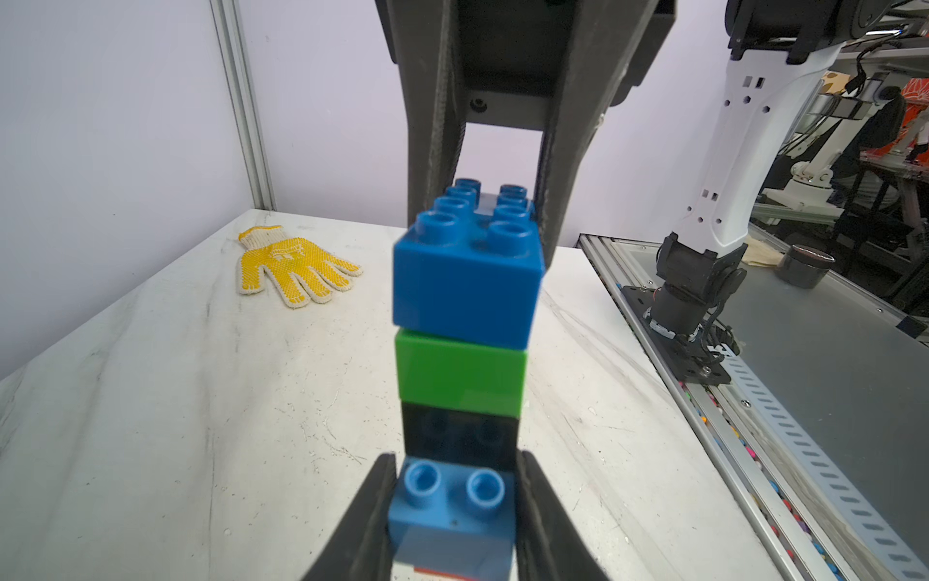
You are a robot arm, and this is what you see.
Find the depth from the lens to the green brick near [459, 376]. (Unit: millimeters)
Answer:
around 77 millimeters
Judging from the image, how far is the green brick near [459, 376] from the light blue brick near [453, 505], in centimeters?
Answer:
around 3 centimeters
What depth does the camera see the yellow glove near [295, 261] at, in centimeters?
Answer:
around 53 centimeters
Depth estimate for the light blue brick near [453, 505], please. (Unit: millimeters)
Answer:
around 77 millimeters
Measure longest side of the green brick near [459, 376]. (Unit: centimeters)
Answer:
around 3 centimeters
